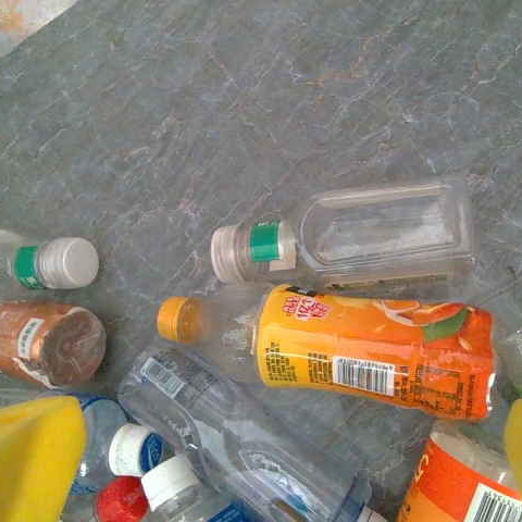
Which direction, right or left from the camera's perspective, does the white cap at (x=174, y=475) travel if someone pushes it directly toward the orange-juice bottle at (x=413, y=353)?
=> right
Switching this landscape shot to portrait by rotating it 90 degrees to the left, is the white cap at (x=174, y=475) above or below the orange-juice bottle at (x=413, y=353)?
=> below
